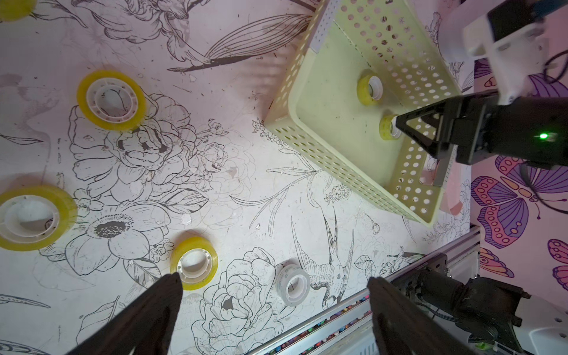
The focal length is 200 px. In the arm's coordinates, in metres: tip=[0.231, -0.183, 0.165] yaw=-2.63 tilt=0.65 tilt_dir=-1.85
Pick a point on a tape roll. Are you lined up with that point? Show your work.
Tape roll: pixel (194, 258)
Going straight down, the gripper lands at: (214, 217)
Error right in the picture ≈ -0.023 m
Error up in the picture ≈ -0.041 m
Picture right, in the arm's axes = (cos(yaw), sin(yaw)) = (cos(-2.63), sin(-2.63)) = (-0.872, -0.490)
Picture up, in the arm's axes = (-sin(yaw), cos(yaw)) = (0.490, -0.872)
Move = error right × picture right + error up × picture up = -0.023 × (-0.872, -0.490) + (-0.041) × (0.490, -0.872) = (0.000, 0.047) m
New position = tip + move = (0.231, -0.183) + (0.000, 0.047) = (0.231, -0.136) m
Distance to move = √(0.000² + 0.047²) = 0.047 m
Lined up (within 0.02 m)? 0.047 ≥ 0.02, so no
